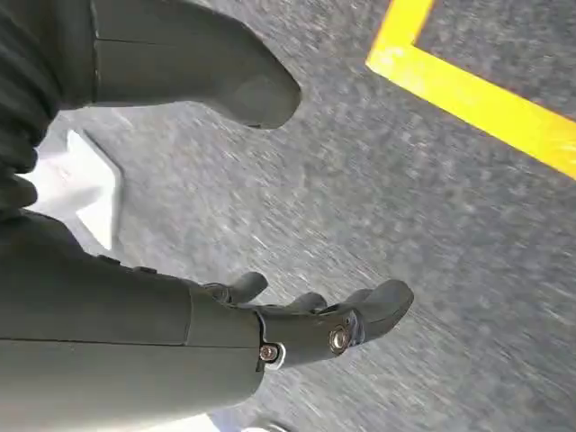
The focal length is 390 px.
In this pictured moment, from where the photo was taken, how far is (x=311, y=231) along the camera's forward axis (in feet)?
2.68

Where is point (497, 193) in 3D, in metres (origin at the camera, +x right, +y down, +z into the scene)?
(0.313, -0.034, 0.566)

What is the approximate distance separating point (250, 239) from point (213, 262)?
177mm

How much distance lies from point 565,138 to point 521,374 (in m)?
0.38

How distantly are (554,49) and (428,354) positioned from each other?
531 millimetres

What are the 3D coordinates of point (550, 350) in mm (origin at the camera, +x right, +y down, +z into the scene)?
(404, 207, 574)

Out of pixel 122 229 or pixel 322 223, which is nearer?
pixel 322 223

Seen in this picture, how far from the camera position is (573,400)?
57.0 centimetres

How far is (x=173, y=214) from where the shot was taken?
112.8 centimetres

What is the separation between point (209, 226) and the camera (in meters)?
1.03

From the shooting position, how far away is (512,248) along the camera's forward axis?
22.51 inches

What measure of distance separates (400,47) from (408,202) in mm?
250

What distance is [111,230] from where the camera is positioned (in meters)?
1.34

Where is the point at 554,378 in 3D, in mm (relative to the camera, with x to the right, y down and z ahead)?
(416, 253, 579)

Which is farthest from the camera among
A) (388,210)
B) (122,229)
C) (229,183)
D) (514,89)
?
(122,229)

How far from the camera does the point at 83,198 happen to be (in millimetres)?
1215

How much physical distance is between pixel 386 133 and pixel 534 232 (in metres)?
0.28

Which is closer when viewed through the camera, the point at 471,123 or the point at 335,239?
the point at 471,123

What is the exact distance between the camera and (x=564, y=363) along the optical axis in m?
0.56

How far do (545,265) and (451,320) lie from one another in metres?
0.19

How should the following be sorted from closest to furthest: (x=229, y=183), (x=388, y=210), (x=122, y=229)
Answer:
(x=388, y=210), (x=229, y=183), (x=122, y=229)

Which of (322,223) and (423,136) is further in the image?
(322,223)

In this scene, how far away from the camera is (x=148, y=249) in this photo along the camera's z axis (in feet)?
4.18
